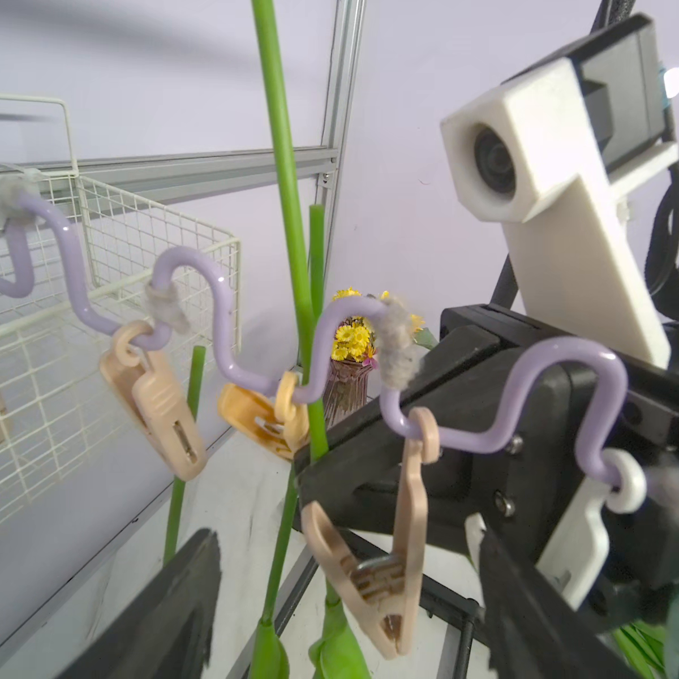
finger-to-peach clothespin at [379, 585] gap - 2 centimeters
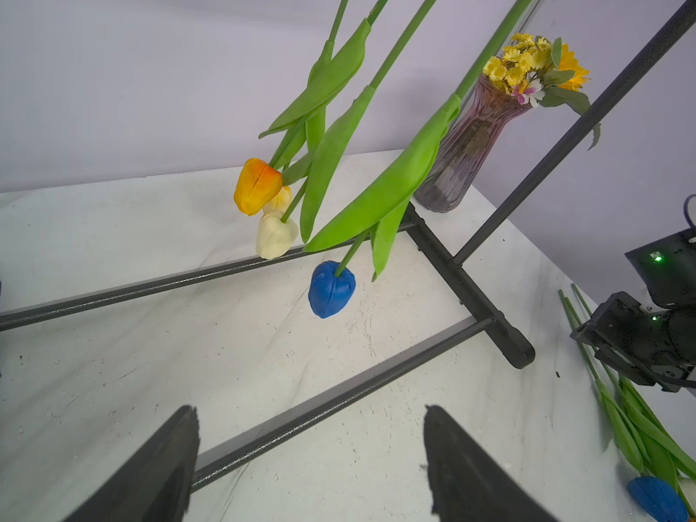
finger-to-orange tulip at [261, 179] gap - 17 centimeters
